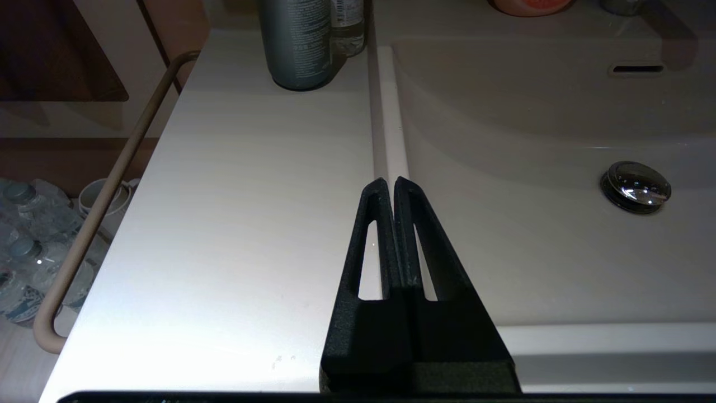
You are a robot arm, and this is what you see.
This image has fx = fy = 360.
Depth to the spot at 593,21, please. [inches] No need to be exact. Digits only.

16

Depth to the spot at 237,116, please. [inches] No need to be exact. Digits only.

15

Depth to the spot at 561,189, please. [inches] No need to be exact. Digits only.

16

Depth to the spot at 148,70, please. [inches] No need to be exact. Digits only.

22

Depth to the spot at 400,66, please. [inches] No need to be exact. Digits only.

16

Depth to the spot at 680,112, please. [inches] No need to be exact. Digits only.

17

